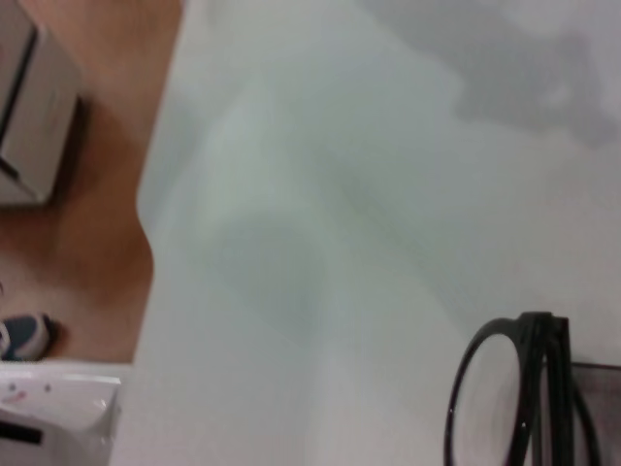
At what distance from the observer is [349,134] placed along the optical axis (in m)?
0.394

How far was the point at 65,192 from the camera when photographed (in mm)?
1068

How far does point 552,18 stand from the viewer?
1.364ft

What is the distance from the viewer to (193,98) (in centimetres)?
43.7

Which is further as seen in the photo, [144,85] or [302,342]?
[144,85]

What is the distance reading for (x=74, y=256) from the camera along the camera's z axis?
39.73 inches

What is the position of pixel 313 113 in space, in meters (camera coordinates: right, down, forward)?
(-0.002, -0.085, 0.406)

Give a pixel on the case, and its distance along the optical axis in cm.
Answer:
(597, 373), 31.0 cm

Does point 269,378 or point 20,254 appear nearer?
point 269,378

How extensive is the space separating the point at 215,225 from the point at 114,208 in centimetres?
72.1

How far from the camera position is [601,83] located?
0.388 metres

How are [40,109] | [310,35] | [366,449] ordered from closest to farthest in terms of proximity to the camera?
1. [366,449]
2. [310,35]
3. [40,109]

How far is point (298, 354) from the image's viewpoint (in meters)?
0.339

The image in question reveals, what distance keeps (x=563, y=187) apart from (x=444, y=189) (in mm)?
70

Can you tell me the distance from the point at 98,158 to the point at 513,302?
93.3 cm

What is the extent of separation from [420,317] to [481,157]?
112 millimetres

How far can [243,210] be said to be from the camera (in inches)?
15.06

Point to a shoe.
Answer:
(24, 335)

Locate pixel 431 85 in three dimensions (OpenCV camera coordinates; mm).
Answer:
(78, -102, 402)
